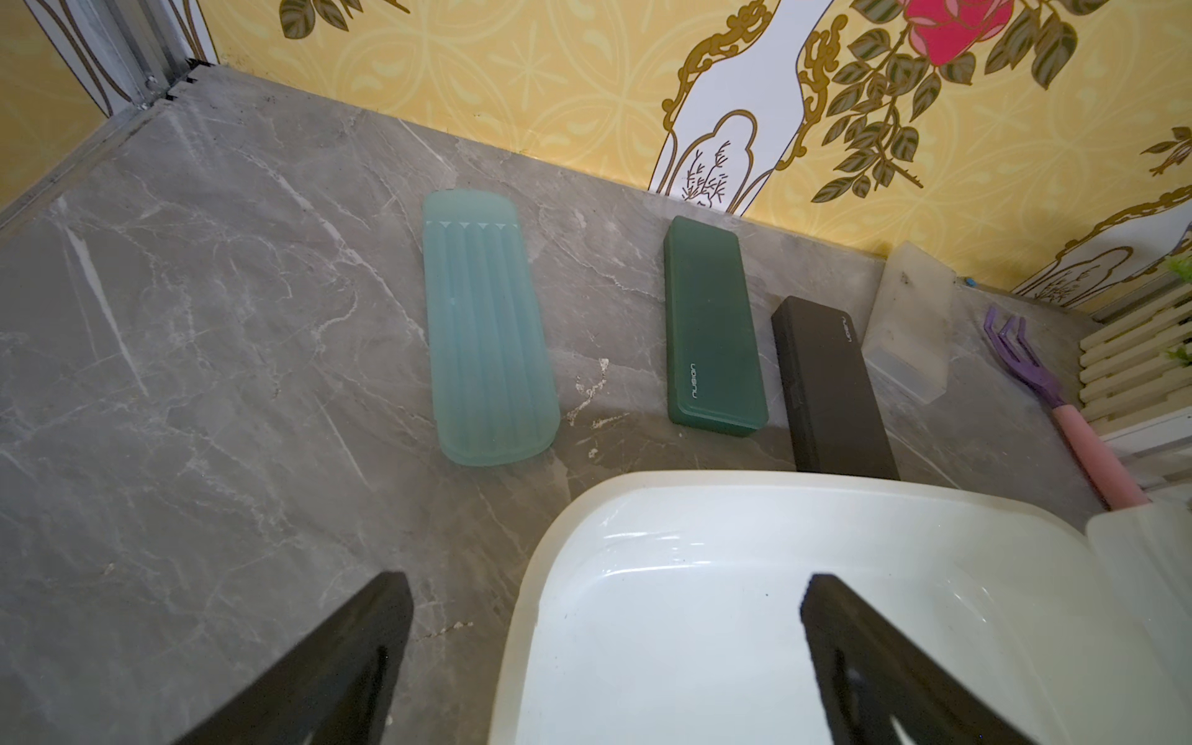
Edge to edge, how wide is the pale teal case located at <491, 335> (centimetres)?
8.0
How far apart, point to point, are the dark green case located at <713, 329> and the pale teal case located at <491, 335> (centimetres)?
17.2
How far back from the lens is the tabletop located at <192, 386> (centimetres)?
23.1
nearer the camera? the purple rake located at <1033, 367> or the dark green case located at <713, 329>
dark green case
